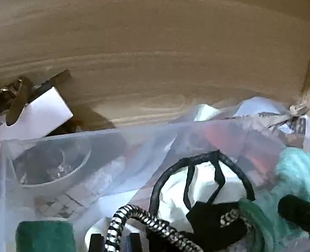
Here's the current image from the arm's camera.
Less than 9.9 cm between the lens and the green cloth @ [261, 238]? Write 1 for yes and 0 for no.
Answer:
0
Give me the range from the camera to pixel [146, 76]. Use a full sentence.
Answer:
Pixel [146, 76] sits 32.5 cm from the camera.
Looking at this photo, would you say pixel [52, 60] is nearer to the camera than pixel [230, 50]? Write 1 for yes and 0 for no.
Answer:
1
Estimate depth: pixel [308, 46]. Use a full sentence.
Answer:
Seen from the camera, pixel [308, 46] lies at a depth of 40.5 cm.
